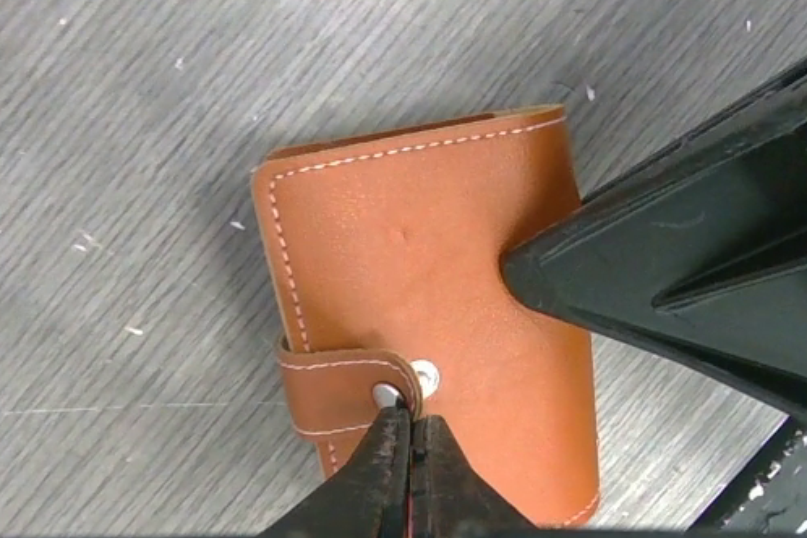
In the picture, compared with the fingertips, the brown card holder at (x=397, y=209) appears higher.
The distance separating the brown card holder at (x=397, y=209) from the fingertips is 4.5 cm.
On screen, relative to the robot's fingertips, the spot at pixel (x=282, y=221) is higher.
